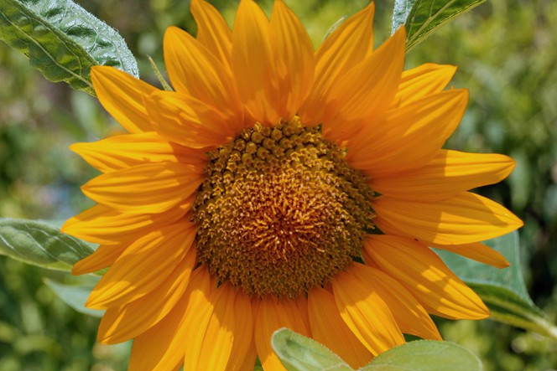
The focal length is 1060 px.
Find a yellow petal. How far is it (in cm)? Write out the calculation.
Pixel: (447, 218)
Edge pixels: (377, 214), (523, 223)
Apparent size = √((523 - 377)² + (223 - 214)²) = 146 px
Actual size ≈ 4.7 cm
Distance = focal length · actual size / apparent size = 1060 · 4.7 / 146 = 34.1 cm
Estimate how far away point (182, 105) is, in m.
0.333
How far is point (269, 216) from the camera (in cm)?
37.6
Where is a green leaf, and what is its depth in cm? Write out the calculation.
Pixel: (75, 296)
Edge pixels: (45, 280), (104, 310)
Apparent size = √((104 - 45)² + (310 - 280)²) = 66 px
Actual size ≈ 2.8 cm
Distance = focal length · actual size / apparent size = 1060 · 2.8 / 66 = 45.0 cm
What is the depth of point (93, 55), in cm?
35.1
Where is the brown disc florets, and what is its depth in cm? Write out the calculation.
Pixel: (279, 210)
Edge pixels: (199, 254), (355, 170)
Apparent size = √((355 - 199)² + (254 - 170)²) = 177 px
Actual size ≈ 6.2 cm
Distance = focal length · actual size / apparent size = 1060 · 6.2 / 177 = 37.1 cm
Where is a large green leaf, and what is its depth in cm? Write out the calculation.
Pixel: (502, 286)
Edge pixels: (444, 250), (555, 338)
Apparent size = √((555 - 444)² + (338 - 250)²) = 142 px
Actual size ≈ 5.3 cm
Distance = focal length · actual size / apparent size = 1060 · 5.3 / 142 = 39.6 cm
